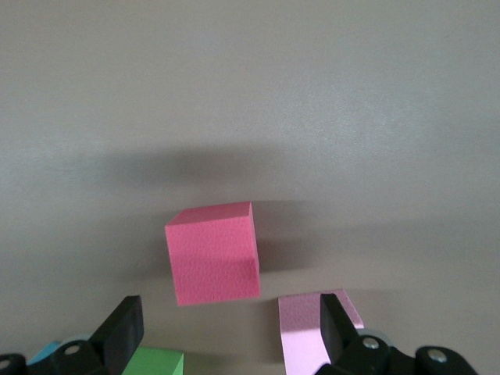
Tapping the green block at (x=150, y=361) on its left edge sends it which way, away from the centre or toward the centre of the image?
(a) toward the centre
(b) away from the centre
(a)
If the image were cropped to keep only x < width / 2, would the green block at (x=150, y=361) be cut out?
(a) yes
(b) no
(b)
